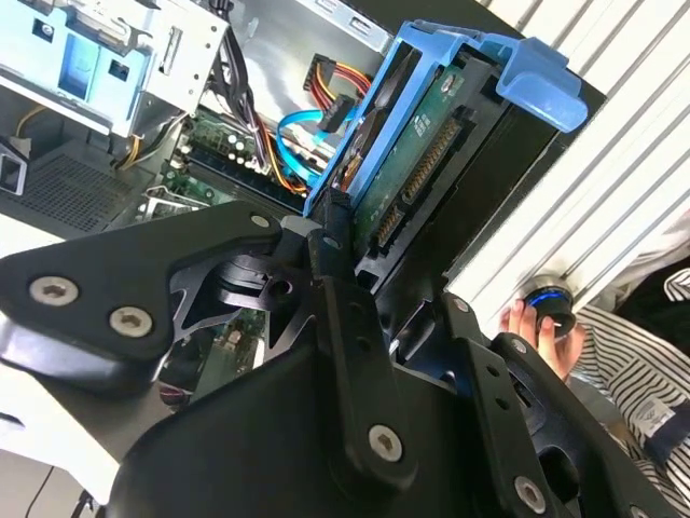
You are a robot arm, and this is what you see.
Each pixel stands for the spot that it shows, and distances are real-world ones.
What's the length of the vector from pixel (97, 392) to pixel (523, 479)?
68 mm.
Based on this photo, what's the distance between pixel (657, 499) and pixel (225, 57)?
318 mm.
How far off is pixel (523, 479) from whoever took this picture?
69 mm.
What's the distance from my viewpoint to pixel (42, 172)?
371 mm.
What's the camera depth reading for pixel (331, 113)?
252 mm.
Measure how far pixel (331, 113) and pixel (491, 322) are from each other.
422 mm.
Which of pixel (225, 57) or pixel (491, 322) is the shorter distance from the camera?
Pixel (225, 57).
